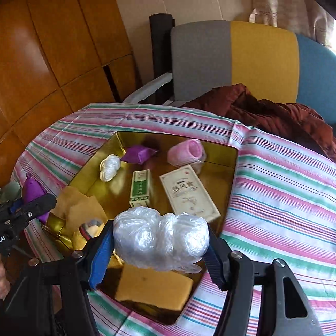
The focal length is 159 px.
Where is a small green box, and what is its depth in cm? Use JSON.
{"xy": [140, 188], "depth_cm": 26.1}
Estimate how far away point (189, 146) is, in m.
0.256
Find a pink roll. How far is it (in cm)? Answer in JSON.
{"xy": [185, 153], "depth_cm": 25.3}
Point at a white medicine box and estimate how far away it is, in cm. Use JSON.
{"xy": [189, 192], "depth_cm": 21.3}
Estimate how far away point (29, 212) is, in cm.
12.4
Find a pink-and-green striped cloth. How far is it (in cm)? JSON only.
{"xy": [276, 181], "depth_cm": 24.3}
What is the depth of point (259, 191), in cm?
24.1
